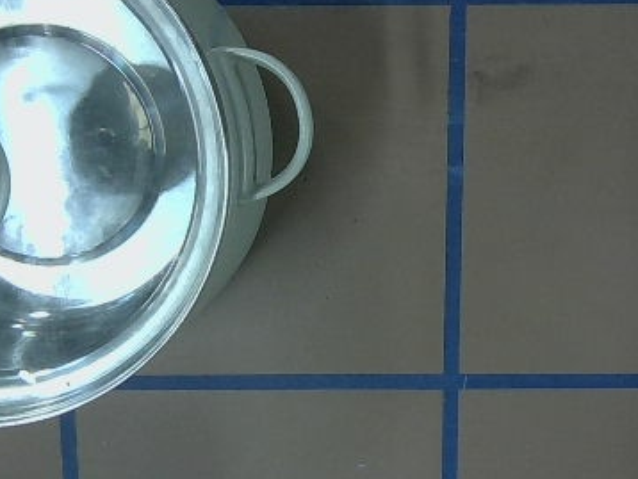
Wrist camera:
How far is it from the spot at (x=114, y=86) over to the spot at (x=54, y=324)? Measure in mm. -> 125mm
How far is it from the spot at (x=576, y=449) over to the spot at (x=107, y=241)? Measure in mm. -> 319mm
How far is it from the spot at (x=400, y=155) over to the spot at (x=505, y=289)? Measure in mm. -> 107mm
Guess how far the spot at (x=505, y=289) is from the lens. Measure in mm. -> 509mm
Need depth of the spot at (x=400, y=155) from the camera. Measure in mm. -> 496mm
